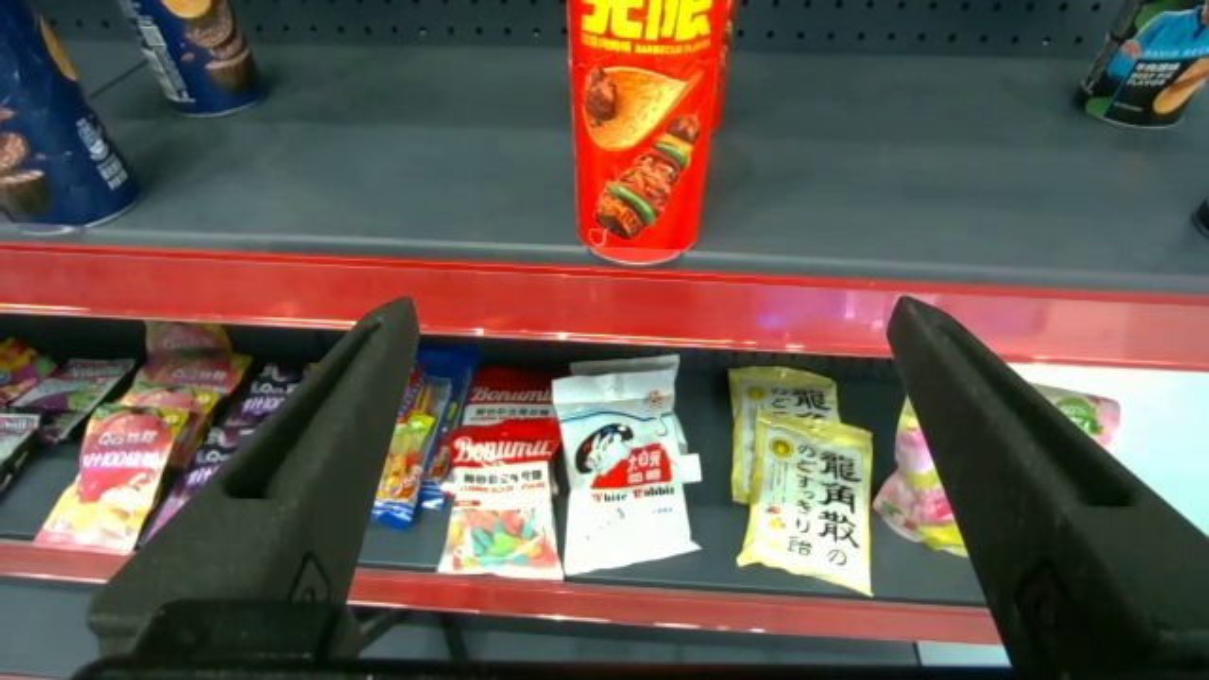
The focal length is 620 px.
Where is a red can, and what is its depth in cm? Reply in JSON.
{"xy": [645, 40], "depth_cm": 23.7}
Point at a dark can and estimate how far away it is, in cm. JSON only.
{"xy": [1143, 82], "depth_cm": 41.2}
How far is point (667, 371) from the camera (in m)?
0.729
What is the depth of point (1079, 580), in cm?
8.0
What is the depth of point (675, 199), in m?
0.291
